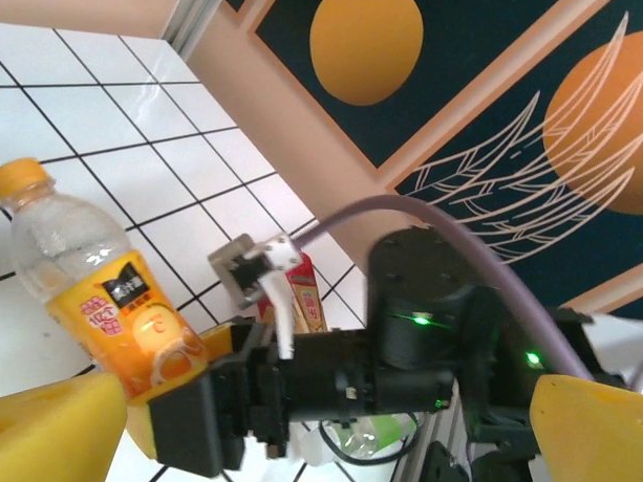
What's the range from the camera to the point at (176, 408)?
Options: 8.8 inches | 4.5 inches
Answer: 8.8 inches
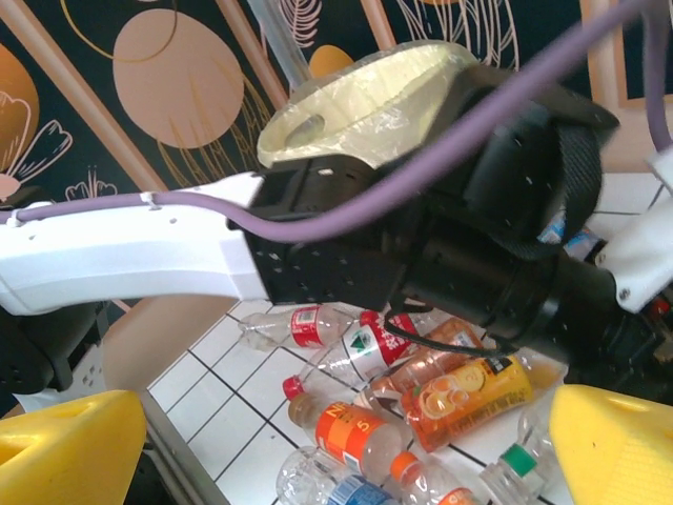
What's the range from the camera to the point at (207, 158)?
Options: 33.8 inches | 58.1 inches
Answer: 33.8 inches
